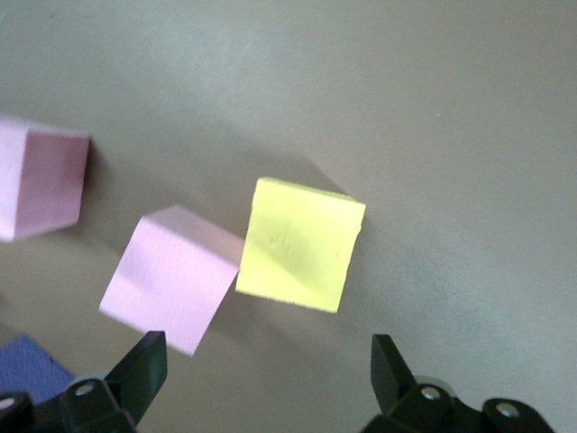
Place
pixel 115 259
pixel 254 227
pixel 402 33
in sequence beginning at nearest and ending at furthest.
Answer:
pixel 254 227 → pixel 402 33 → pixel 115 259

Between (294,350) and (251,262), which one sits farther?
(294,350)

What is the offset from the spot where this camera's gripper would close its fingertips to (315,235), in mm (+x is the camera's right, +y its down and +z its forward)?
(23, -54, 27)

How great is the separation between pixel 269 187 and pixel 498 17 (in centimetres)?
19.1

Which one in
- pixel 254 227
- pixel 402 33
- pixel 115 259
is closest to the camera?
pixel 254 227

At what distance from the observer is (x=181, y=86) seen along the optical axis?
236 millimetres

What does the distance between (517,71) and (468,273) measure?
0.467 feet

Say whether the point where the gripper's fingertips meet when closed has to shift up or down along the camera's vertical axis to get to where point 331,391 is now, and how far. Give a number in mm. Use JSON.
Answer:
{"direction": "down", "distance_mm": 71}

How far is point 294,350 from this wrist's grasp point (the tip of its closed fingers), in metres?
0.11

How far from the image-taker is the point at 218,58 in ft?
0.76

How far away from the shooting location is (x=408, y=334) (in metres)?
0.26

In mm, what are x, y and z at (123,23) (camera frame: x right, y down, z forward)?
(-112, -131, 230)

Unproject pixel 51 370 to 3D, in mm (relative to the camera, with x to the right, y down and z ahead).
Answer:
(-182, 114, 263)

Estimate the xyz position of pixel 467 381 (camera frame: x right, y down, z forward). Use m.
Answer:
(0.137, 0.125, 0.269)

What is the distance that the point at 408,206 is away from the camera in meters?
0.25

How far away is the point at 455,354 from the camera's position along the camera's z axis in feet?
0.87

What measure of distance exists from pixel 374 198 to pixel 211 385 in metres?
0.19

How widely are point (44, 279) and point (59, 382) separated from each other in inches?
3.11

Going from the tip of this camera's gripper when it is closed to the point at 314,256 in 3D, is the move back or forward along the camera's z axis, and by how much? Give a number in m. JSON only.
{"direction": "forward", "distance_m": 0.029}

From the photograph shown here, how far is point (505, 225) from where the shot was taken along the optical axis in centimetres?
24.9

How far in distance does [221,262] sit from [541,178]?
0.23m

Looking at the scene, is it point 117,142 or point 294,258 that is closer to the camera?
point 294,258

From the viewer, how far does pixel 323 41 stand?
0.23 m

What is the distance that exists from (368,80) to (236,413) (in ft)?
0.88

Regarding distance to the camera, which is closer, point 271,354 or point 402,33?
point 402,33

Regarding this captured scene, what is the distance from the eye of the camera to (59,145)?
214 mm

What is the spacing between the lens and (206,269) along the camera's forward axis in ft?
0.63
